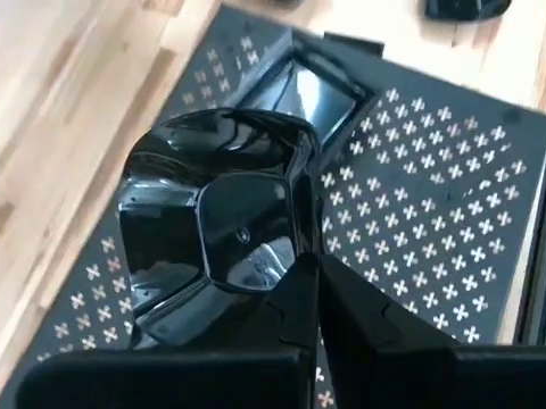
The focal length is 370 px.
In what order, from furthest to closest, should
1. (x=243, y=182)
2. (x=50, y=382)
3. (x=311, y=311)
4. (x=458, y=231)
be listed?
(x=458, y=231) → (x=243, y=182) → (x=311, y=311) → (x=50, y=382)

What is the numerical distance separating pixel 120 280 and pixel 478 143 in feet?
0.682

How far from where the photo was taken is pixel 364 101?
0.199 meters

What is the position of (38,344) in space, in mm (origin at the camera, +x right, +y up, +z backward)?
(-118, -71, -188)

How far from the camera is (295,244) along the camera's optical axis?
4.57 inches

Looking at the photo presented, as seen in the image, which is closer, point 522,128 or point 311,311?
point 311,311

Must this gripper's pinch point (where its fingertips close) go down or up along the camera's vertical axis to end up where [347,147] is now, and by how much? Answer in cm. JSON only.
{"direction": "up", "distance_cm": 5.1}

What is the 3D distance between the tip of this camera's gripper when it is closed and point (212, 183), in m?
0.046

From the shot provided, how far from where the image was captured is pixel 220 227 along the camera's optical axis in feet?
0.407

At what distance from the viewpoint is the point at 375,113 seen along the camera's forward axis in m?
0.211

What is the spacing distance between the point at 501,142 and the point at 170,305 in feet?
0.631

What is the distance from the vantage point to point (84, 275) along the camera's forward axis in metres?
0.195

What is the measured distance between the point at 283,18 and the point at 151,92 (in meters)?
0.162

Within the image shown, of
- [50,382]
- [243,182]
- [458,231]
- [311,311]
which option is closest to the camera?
[50,382]

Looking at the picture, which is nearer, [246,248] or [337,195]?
[246,248]

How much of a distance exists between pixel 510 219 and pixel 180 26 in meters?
0.369

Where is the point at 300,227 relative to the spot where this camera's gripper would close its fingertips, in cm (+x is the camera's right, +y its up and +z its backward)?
(-0.6, 1.1, -0.7)

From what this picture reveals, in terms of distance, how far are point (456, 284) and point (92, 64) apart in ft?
1.317

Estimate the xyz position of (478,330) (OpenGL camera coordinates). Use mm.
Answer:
(101, -62, -177)

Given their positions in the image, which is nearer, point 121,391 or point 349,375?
point 121,391

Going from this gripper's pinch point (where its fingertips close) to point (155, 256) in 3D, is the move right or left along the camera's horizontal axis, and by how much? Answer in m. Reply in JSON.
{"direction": "left", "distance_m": 0.056}

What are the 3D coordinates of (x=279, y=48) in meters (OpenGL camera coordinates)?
(0.004, 0.095, -0.223)

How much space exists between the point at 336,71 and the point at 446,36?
9.78 inches

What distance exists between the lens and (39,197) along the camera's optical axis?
357 millimetres

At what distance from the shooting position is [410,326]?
0.205ft

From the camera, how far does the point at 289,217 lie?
0.384 ft

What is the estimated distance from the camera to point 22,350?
1.050 feet
